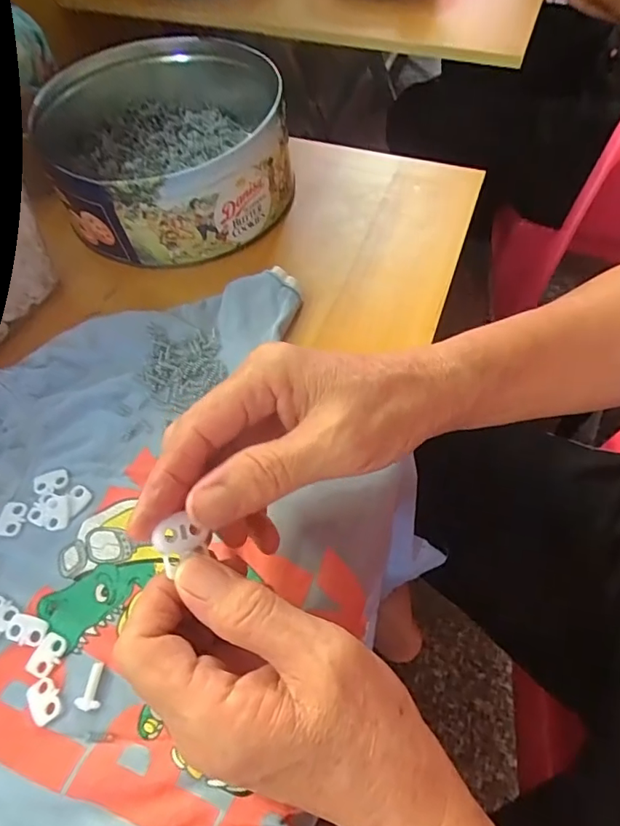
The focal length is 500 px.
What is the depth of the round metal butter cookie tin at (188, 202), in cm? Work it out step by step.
Edges: (29, 138), (288, 138)
True size ≈ 20.8 cm
Size in the image = 288 − 29 = 259 px
Distance = focal length × true size ÷ size in the image = 500 × 20.8 ÷ 259 = 40.2 cm
